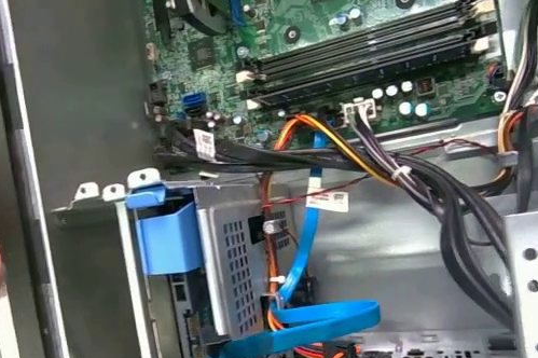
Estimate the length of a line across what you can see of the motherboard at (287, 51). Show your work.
Actual size ≈ 25.1 cm
Opposite edges: (147, 51), (502, 51)
Size in pixels = 502 − 147 = 355 px
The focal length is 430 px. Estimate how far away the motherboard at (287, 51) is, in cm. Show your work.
Depth = focal length × actual size / size in pixels = 430 × 25.1 / 355 = 30.4 cm
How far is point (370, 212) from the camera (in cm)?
30.9
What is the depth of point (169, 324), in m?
0.201
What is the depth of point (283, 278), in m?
0.260
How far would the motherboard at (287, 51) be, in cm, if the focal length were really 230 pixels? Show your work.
Depth = focal length × actual size / size in pixels = 230 × 25.1 / 355 = 16.3 cm
